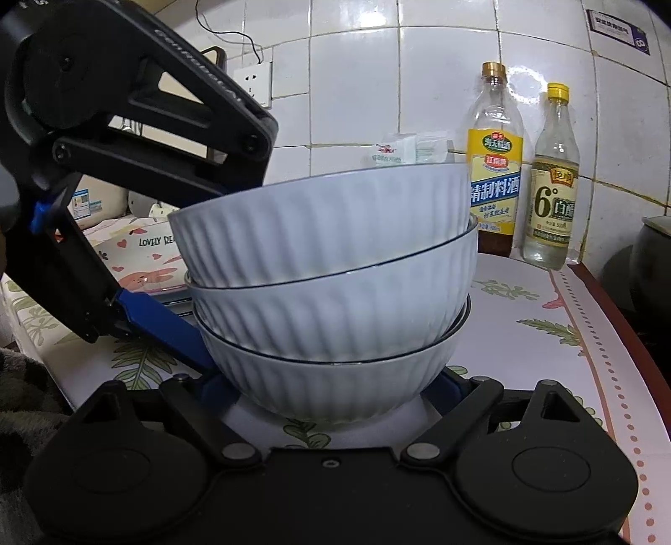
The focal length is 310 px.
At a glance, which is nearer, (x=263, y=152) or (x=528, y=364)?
(x=263, y=152)

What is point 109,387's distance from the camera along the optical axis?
0.240 feet

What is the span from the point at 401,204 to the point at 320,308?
29 millimetres

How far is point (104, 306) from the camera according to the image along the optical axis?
0.338ft

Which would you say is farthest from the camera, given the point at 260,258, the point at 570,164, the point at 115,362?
the point at 570,164

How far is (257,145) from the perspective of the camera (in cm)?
8.2

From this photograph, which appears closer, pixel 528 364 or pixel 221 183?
pixel 221 183

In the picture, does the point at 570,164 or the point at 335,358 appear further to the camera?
the point at 570,164

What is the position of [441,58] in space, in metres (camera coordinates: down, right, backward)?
(-0.352, 0.168, -0.351)

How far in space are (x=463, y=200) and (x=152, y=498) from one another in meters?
0.095

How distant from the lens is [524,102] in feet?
1.049

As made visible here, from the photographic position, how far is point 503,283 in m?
0.274

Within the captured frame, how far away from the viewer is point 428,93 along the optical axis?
0.380 m

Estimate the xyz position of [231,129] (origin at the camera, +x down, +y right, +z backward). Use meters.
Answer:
(-0.046, -0.028, -0.077)

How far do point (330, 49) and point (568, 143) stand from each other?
0.404m

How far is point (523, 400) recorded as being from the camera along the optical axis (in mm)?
78

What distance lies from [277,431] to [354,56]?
532 mm

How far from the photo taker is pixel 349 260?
0.065 metres

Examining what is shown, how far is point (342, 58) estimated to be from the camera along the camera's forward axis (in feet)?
1.357

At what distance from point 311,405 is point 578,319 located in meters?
0.257

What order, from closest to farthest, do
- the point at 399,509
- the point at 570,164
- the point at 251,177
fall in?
the point at 399,509
the point at 251,177
the point at 570,164

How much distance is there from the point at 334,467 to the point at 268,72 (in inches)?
24.45

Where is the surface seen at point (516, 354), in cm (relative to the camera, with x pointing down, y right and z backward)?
(4.2, 12.2, -17.5)
